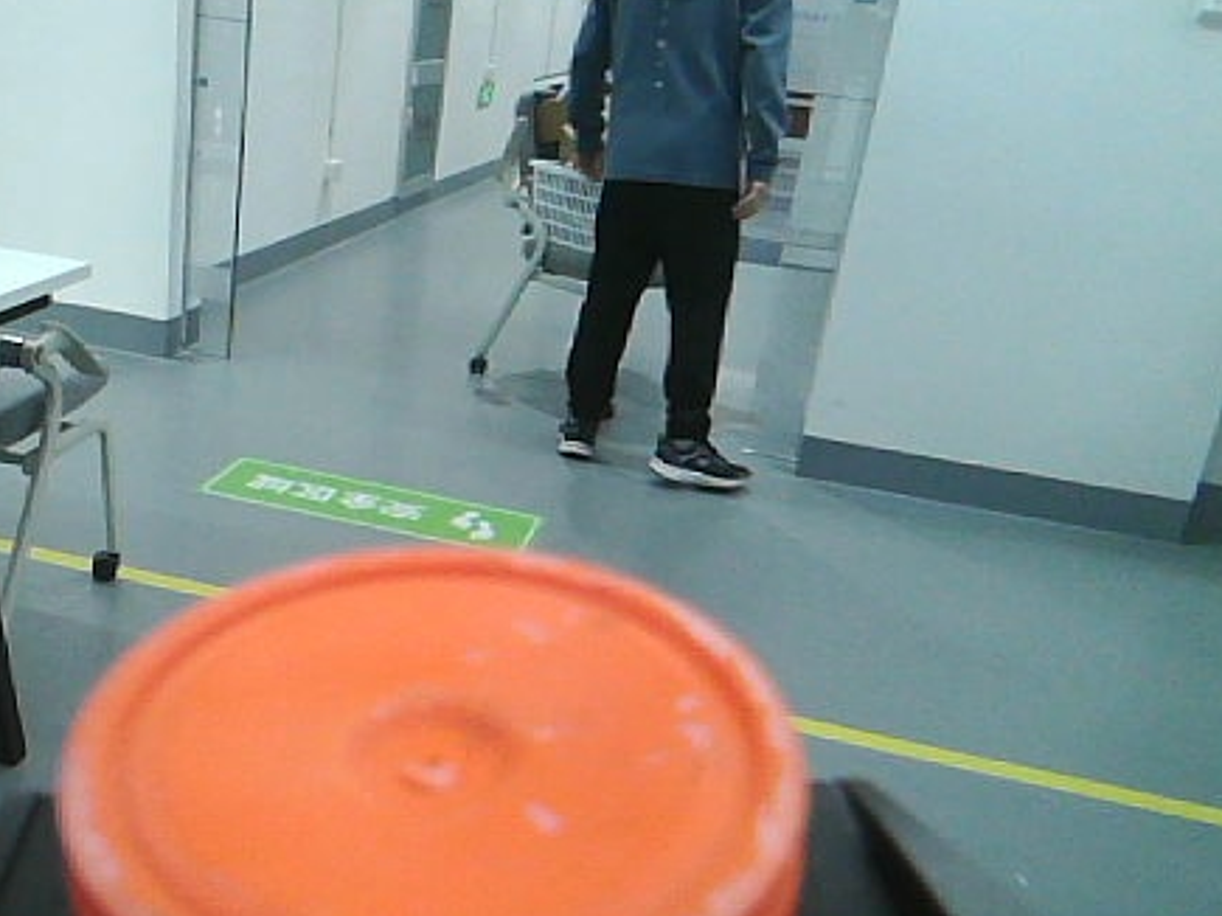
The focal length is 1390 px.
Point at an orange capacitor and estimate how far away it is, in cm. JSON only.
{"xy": [439, 858], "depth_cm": 7.6}
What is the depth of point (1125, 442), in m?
3.51
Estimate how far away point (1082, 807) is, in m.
2.22
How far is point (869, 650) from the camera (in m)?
2.71
